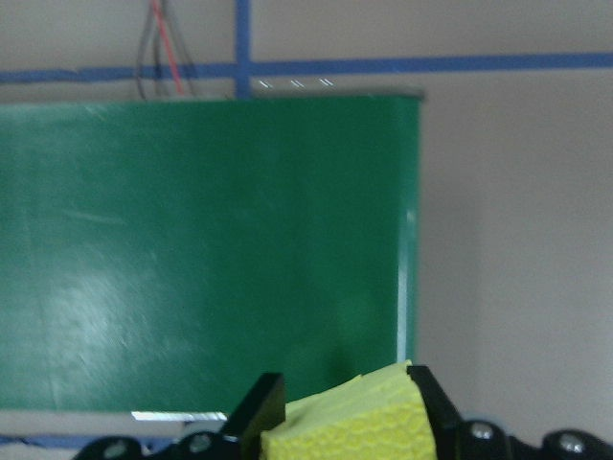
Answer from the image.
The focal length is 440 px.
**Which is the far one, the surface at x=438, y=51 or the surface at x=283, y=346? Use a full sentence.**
In this photo, of the surface at x=438, y=51 and the surface at x=283, y=346, the more distant one is the surface at x=438, y=51.

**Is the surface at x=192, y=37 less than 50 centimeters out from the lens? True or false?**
True.

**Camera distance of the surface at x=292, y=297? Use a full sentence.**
The surface at x=292, y=297 lies at roughly 23.8 centimeters from the camera.

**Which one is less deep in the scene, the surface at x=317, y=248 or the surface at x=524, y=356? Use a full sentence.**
Of the surface at x=317, y=248 and the surface at x=524, y=356, the one in front from the camera's view is the surface at x=317, y=248.

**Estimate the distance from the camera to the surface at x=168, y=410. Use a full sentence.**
The range from the camera to the surface at x=168, y=410 is 24.3 centimeters.

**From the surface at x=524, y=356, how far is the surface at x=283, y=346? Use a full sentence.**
The distance from the surface at x=524, y=356 to the surface at x=283, y=346 is 16.1 centimeters.

